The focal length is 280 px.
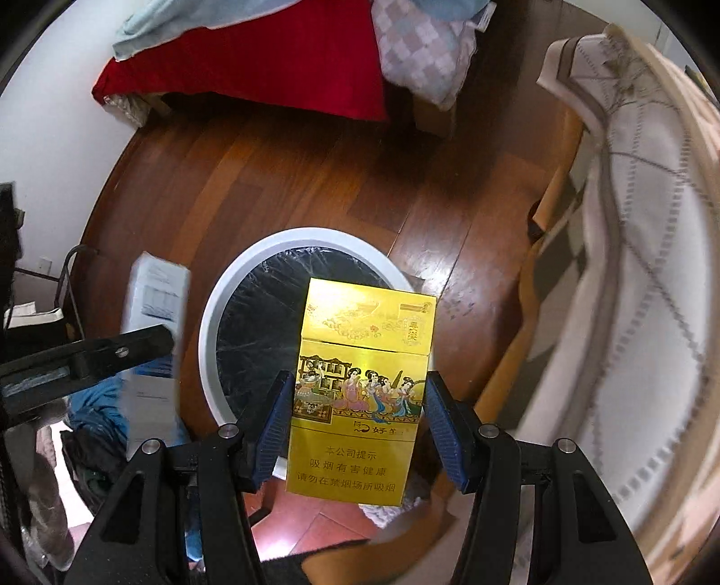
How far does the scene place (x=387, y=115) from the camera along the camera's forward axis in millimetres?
443

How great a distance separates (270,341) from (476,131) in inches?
24.40

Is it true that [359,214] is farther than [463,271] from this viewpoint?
Yes

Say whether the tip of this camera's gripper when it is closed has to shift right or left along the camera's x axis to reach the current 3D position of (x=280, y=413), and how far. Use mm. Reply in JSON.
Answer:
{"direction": "left", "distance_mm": 30}

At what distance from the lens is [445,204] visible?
0.506 m

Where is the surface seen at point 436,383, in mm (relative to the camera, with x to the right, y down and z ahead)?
(31, 31, 104)

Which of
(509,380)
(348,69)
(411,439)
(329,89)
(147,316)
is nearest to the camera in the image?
(411,439)

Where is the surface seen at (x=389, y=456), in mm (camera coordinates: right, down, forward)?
(13, 64, 106)

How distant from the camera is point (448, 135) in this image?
1.682 ft

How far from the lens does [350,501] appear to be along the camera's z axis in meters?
0.102

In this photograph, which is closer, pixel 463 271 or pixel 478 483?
pixel 478 483

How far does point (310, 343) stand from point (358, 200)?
1.636 ft

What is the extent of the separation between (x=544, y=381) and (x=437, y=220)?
428 millimetres

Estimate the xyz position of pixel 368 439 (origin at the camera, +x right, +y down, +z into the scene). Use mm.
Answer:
(4, 56, 107)

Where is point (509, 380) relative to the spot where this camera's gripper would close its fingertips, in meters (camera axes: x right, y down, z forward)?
(0.142, 0.034, 0.101)

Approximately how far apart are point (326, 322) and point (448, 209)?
1.563ft

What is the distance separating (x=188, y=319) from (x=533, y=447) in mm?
744

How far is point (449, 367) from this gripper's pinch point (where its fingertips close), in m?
0.378

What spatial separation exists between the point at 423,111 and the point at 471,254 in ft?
1.050

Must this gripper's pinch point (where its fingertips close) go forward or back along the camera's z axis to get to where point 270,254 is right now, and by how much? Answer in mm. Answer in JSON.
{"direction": "forward", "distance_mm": 145}

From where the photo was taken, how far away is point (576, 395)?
0.103 m

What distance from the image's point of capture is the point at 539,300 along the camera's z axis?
0.258m

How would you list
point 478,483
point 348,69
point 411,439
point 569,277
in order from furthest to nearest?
point 348,69, point 569,277, point 411,439, point 478,483

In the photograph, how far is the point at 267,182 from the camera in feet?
2.035

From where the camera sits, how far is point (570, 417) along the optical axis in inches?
3.88

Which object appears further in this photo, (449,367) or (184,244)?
(184,244)

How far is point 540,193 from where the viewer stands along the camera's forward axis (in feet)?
1.502
